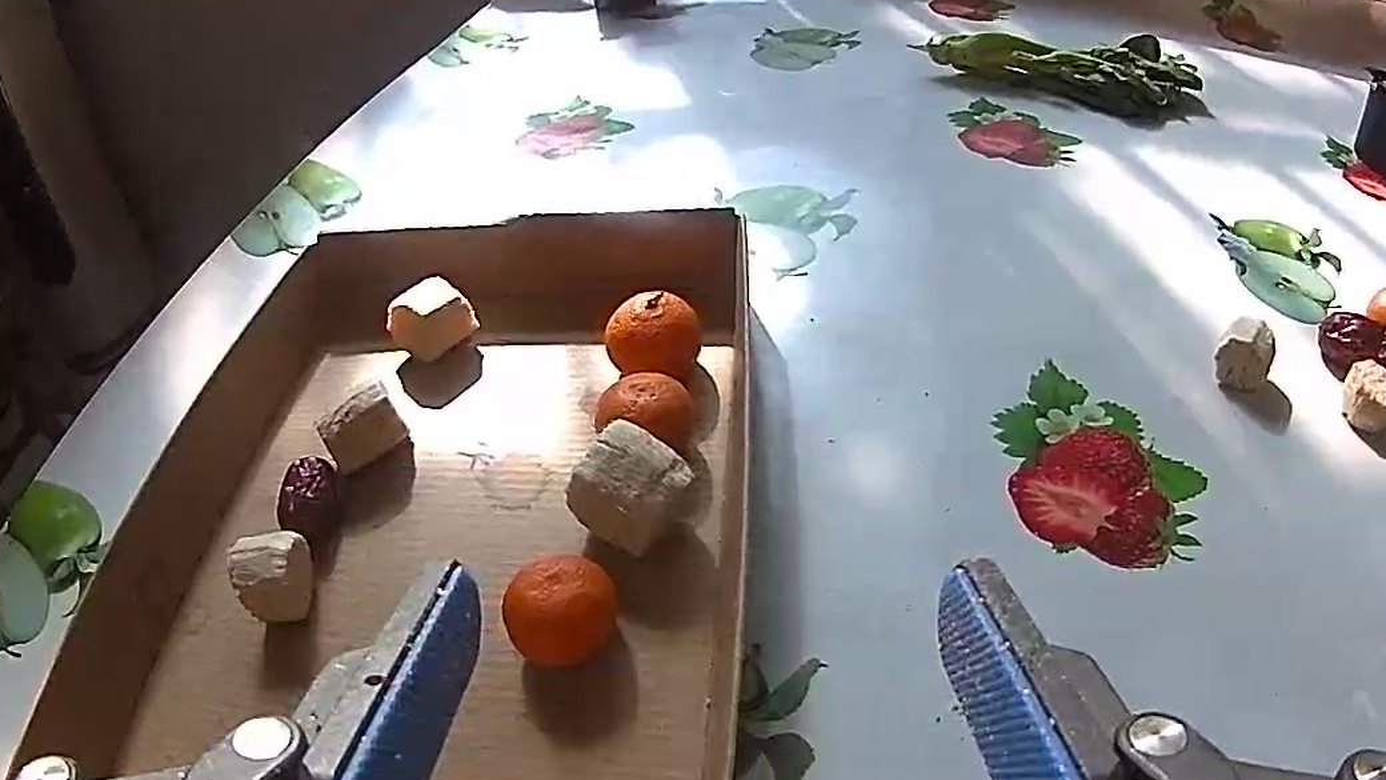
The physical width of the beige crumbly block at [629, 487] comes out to three centimetres.
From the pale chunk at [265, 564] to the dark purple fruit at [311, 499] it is four centimetres.
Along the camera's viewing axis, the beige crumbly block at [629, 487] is twenty-three centimetres out.
